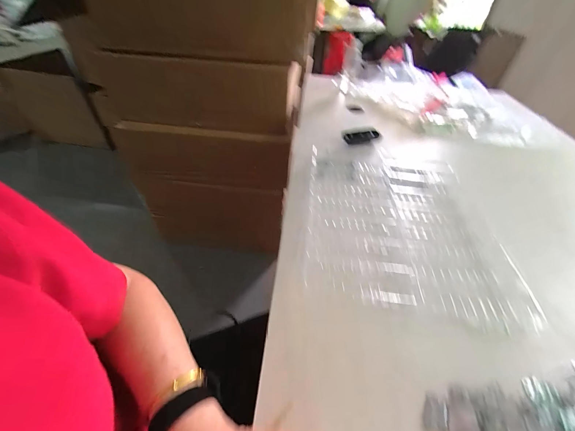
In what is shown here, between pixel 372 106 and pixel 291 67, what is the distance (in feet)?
1.059

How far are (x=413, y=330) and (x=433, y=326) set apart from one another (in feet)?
0.097

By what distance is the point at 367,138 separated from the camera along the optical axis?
2.391 feet

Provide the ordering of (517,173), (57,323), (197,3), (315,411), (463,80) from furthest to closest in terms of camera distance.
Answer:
(463,80) > (517,173) > (197,3) > (315,411) > (57,323)

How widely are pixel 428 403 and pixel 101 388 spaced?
33.2 centimetres

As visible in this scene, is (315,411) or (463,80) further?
(463,80)

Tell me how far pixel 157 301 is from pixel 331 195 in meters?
0.369

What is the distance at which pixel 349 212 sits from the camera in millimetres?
519

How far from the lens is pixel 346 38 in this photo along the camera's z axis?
2.385 m

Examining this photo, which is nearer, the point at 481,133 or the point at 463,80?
the point at 481,133

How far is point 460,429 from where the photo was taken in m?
0.273

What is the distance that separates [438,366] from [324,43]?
2.722m

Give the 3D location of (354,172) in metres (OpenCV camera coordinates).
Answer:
(0.157, -0.102, 0.602)

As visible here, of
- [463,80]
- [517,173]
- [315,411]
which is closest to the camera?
[315,411]

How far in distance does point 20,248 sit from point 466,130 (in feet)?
3.395

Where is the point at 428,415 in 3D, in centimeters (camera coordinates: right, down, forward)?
(15.7, 22.2, 28.4)

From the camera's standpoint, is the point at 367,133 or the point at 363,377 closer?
the point at 363,377

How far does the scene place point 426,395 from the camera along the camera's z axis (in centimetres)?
29.8

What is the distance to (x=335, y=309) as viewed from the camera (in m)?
0.380

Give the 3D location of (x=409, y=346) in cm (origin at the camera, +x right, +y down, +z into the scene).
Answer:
(16.0, 17.2, 33.6)

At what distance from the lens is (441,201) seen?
52.0 centimetres

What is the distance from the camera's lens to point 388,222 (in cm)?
46.4

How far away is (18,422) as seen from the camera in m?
0.155
